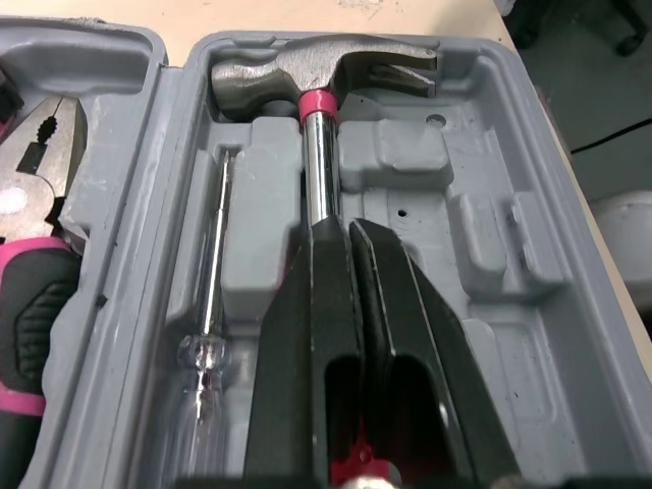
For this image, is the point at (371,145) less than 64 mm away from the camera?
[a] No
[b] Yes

[a] No

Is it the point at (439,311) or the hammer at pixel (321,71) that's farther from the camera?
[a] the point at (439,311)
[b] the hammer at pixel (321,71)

[b] the hammer at pixel (321,71)

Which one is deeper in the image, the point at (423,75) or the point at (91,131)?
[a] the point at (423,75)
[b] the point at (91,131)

[a] the point at (423,75)

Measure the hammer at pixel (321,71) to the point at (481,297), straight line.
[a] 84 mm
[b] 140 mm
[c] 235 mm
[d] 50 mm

[a] 84 mm

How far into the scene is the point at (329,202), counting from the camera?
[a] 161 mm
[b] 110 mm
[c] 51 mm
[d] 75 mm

[b] 110 mm

